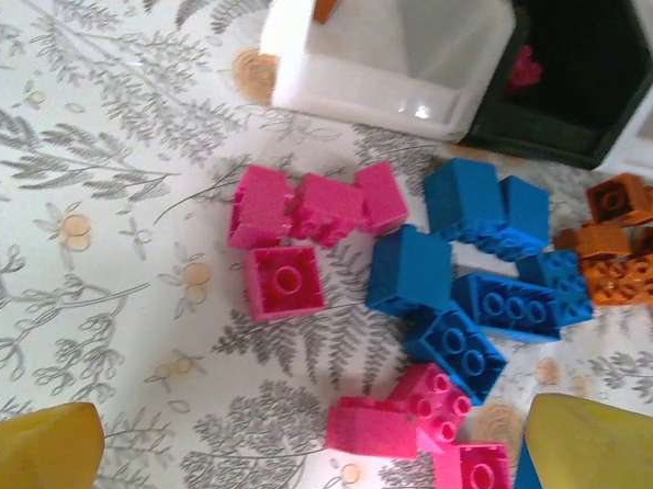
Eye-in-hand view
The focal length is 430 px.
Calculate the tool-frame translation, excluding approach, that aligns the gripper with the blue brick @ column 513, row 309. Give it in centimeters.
right 12.1 cm, down 6.3 cm

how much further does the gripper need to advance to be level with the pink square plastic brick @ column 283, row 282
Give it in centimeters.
~10.9 cm

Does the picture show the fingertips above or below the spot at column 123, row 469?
above

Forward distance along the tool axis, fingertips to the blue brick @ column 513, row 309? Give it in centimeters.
~14.7 cm

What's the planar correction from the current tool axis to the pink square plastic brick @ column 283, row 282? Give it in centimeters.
left 1.3 cm, down 2.5 cm

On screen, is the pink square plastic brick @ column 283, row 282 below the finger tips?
no

